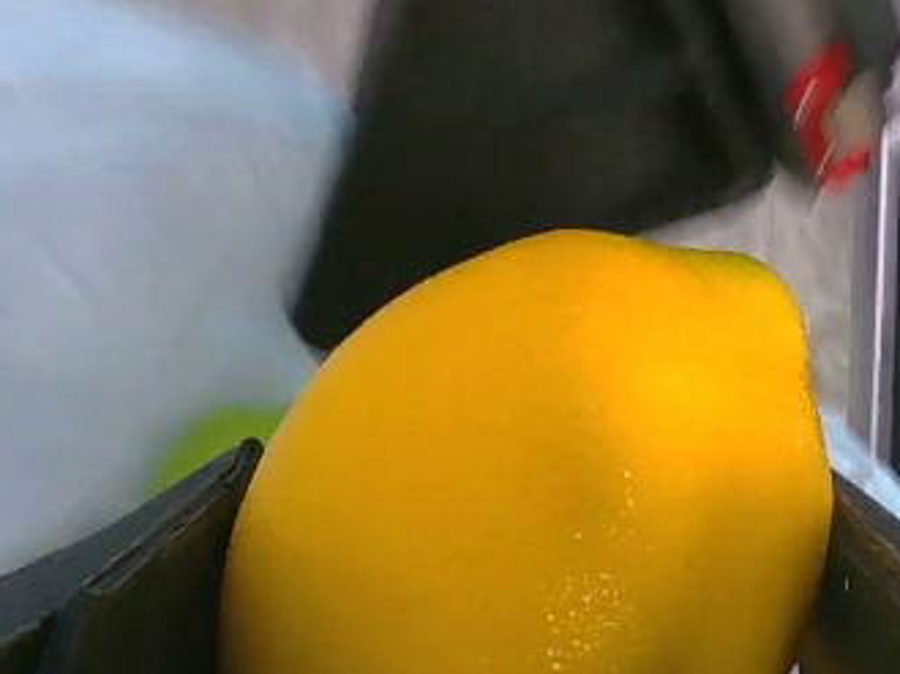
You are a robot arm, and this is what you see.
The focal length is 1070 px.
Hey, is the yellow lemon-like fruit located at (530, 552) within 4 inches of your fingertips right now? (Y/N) Y.
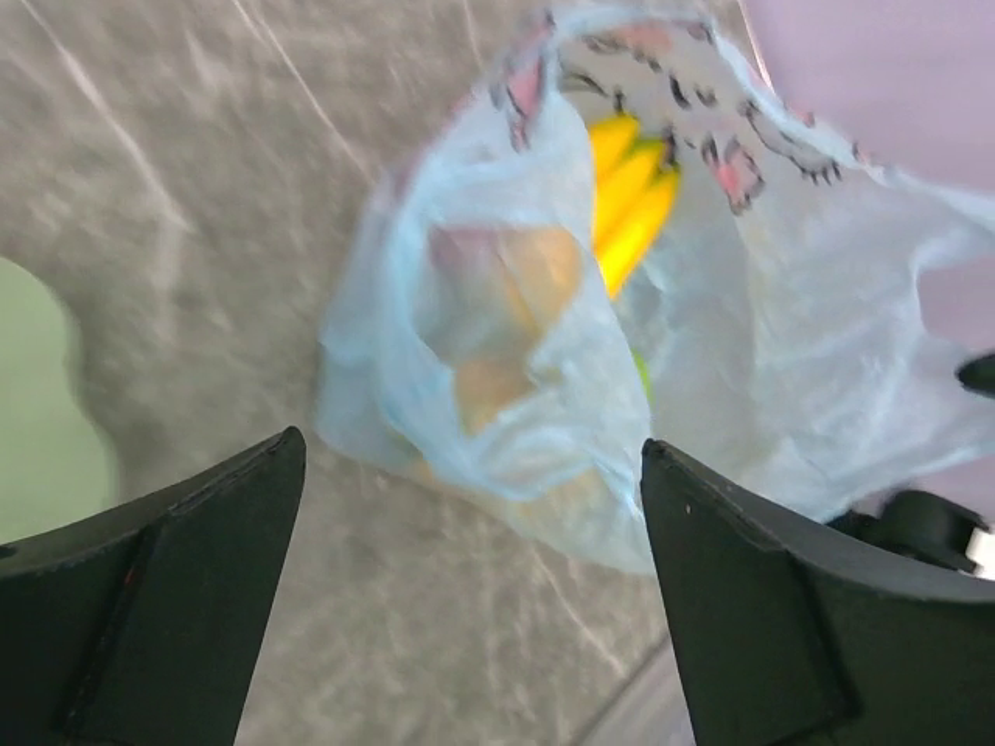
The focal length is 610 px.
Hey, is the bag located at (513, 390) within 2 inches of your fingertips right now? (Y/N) N.
